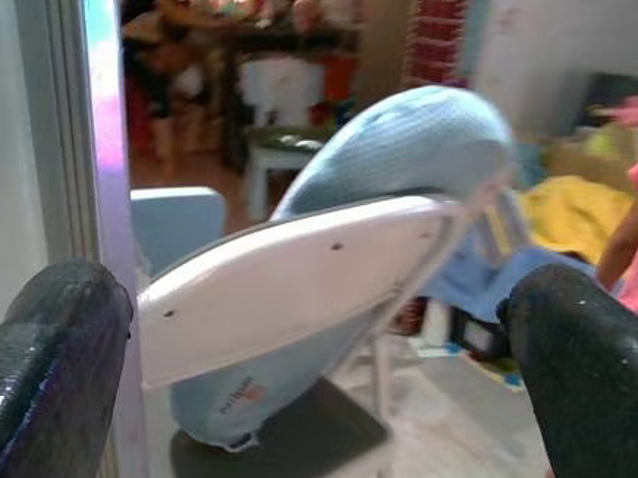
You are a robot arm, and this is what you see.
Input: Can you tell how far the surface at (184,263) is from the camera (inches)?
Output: Approximately 16.8 inches.
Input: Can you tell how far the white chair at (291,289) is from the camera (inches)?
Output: Approximately 20.5 inches.
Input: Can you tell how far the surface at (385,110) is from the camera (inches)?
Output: Approximately 20.3 inches.
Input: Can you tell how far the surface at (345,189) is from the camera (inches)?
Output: Approximately 20.8 inches.
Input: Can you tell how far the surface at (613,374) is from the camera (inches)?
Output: Approximately 2.9 inches.
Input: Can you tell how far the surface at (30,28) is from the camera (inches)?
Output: Approximately 10.0 inches.
